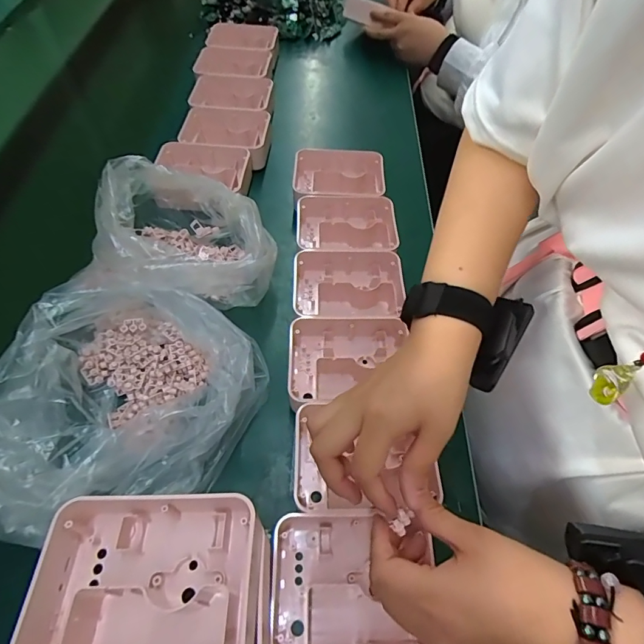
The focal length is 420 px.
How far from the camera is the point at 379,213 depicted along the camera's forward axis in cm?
56.4

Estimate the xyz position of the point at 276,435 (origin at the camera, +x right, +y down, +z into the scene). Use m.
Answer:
(-0.046, 0.115, 0.422)

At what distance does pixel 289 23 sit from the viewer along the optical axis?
849 mm

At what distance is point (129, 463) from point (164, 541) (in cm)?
8.4

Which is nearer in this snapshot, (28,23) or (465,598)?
(465,598)

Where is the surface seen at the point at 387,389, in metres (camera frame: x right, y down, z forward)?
(0.040, 0.041, 0.256)

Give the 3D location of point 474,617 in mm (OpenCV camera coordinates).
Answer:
(78, 152, 213)

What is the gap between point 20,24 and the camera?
837 mm

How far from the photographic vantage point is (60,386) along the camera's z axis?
355mm

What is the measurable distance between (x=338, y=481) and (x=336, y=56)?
2.937 ft

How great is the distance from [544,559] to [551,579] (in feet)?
0.043

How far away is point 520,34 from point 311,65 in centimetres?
68.8

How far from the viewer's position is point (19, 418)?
0.334 metres

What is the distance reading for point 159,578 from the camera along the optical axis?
0.267m

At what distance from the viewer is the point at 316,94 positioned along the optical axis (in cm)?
76.6

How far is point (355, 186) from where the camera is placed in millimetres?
586

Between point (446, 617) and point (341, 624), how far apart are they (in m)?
0.171

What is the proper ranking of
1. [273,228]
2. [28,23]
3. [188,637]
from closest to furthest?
[188,637]
[273,228]
[28,23]

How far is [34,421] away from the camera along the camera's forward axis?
0.336 m

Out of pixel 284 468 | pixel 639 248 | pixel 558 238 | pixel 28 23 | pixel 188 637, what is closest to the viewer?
pixel 639 248

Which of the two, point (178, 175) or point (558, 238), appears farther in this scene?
point (178, 175)

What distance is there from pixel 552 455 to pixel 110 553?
0.332 m

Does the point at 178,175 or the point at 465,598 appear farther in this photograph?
the point at 178,175
